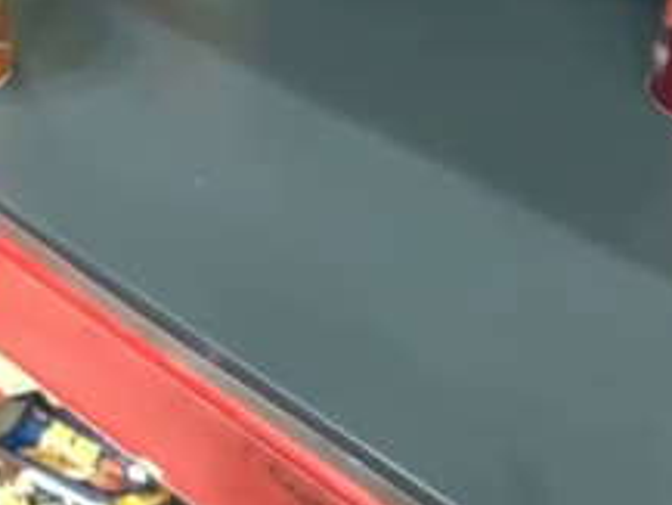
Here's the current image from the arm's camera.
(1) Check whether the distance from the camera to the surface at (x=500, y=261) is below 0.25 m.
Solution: no
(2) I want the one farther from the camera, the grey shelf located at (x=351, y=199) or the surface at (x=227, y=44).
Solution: That would be the surface at (x=227, y=44).
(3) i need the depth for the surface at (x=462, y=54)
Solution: About 0.481 m.
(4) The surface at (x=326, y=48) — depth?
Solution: It's 0.483 m away.
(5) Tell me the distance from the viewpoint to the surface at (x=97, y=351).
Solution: It's roughly 0.375 m from the lens.
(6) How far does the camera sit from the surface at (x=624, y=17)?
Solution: Approximately 0.506 m.
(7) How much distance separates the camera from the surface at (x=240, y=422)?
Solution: The camera is 0.343 m from the surface at (x=240, y=422).
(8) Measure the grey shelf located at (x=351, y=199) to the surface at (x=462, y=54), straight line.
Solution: My estimate is 0.114 m.
